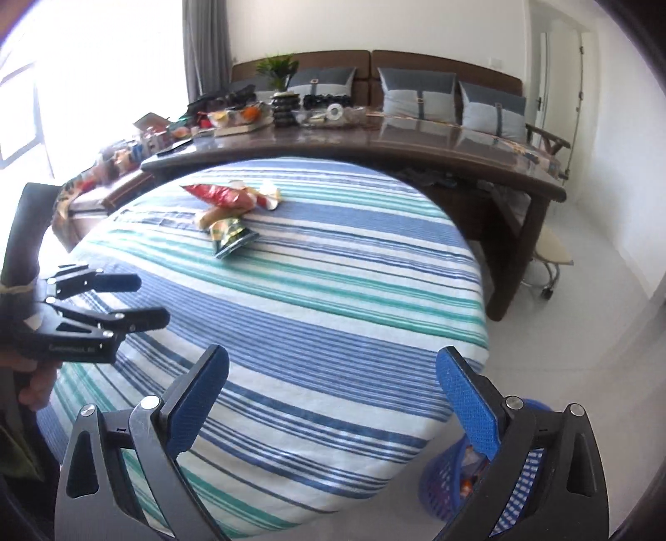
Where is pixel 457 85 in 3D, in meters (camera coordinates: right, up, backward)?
(0.962, 1.441, -1.376)

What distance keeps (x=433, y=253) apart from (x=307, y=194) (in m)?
0.218

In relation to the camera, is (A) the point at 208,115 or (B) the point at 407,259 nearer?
(B) the point at 407,259

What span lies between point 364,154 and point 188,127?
1471 millimetres

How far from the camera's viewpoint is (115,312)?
0.134 metres

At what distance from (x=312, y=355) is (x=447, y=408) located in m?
0.102

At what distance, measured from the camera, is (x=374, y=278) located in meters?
0.237

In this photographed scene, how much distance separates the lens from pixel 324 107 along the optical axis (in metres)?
0.693

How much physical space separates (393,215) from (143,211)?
45.0cm

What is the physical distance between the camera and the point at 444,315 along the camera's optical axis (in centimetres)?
20.0

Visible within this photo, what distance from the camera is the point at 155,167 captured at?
66.2 centimetres

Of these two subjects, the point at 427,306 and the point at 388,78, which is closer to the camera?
the point at 427,306

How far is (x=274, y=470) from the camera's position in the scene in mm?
113

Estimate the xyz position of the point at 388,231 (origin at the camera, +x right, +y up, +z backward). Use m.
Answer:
(0.069, 0.052, -0.300)

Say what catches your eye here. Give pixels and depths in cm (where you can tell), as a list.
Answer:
- red bag [223, 196]: 30.4 cm
- blue trash basket [441, 487]
- stool [550, 254]: 64.9 cm

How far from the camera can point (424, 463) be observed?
0.445 metres

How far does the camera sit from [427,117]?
1.504 m

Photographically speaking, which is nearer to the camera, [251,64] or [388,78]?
[388,78]
